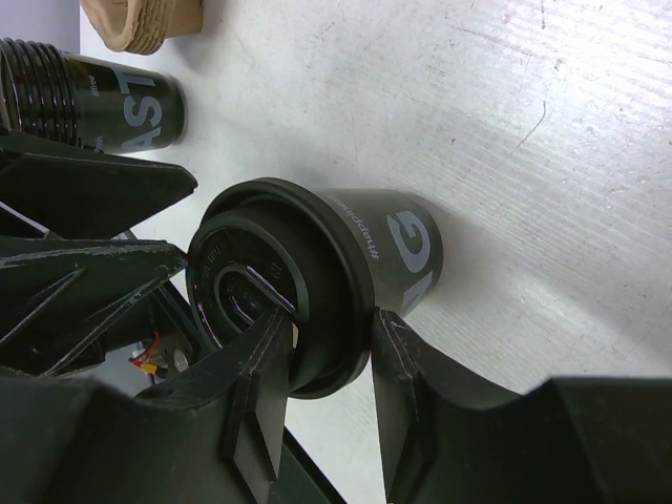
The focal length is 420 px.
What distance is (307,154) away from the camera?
0.889 feet

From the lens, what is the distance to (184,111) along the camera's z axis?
365 mm

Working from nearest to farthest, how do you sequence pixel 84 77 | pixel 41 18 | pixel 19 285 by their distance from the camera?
pixel 19 285
pixel 84 77
pixel 41 18

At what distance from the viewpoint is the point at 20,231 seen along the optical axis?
0.196 m

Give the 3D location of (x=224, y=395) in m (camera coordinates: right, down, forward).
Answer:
(-0.018, 0.024, 0.069)

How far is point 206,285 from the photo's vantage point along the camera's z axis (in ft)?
0.548

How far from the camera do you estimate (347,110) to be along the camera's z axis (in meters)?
0.242

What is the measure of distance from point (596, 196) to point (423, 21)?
0.377ft

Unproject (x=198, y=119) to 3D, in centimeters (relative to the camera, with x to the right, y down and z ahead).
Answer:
(-11.5, -11.2, 35.1)

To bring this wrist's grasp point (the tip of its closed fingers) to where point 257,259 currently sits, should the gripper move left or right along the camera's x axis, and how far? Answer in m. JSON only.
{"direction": "left", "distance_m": 0.024}

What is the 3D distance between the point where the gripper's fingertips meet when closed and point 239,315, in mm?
37

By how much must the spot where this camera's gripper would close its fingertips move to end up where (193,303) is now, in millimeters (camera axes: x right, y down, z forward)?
(-56, 4, 23)

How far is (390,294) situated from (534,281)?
7.6 centimetres

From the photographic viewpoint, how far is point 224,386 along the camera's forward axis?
7.6 cm

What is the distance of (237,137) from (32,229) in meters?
0.159

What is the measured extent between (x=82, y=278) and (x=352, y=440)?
0.710ft

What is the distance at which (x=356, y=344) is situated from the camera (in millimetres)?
139

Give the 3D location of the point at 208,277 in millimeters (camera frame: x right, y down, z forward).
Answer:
(-50, 11, 165)

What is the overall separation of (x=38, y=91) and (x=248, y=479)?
312 millimetres

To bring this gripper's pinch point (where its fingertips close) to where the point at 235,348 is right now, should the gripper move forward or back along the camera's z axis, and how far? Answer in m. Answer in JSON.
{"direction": "back", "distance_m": 0.047}

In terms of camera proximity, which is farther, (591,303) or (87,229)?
(87,229)

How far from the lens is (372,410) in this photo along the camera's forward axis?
0.899 feet

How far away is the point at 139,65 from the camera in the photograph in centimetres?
40.7

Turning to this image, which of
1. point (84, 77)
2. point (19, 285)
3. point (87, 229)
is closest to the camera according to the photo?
point (19, 285)

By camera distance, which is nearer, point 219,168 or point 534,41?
point 534,41

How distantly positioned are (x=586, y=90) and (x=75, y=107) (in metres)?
0.317
